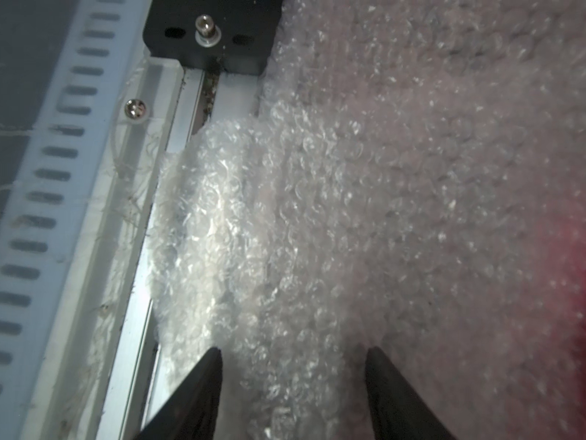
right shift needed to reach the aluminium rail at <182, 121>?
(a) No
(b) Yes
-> a
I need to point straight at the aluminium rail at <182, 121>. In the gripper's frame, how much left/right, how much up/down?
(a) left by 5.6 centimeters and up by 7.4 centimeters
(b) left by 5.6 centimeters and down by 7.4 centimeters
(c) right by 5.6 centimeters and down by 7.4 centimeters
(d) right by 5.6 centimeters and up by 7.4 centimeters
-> a
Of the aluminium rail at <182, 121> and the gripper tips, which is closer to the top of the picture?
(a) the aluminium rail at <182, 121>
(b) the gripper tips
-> a
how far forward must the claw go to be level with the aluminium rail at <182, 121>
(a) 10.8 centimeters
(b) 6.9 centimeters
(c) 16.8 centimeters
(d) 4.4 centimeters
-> b
